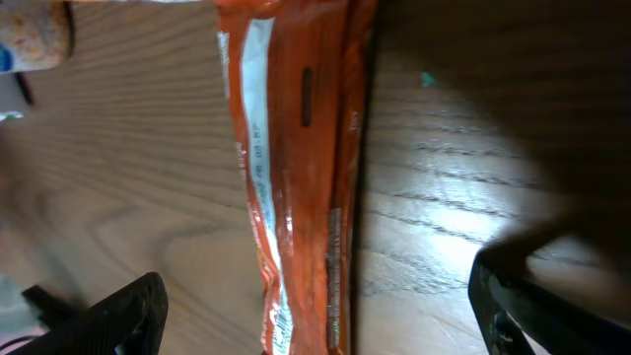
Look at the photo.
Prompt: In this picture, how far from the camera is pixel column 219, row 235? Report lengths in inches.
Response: About 6.4 inches

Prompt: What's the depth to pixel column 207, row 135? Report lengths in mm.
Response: About 137 millimetres

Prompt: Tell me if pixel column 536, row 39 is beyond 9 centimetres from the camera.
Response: No

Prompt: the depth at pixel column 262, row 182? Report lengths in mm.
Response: About 97 millimetres

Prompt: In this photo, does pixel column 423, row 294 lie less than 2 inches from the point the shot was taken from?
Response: No

